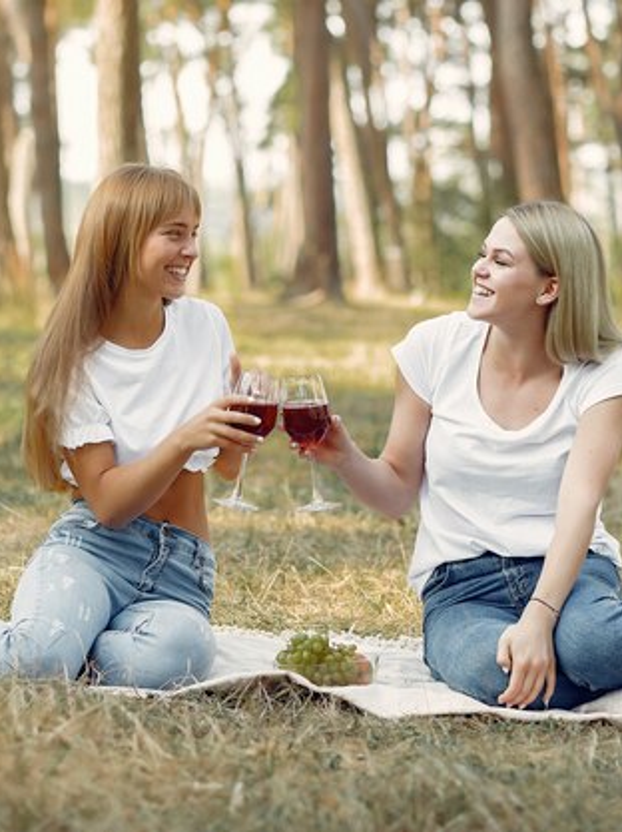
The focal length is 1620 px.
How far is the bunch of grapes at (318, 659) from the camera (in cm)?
386.7
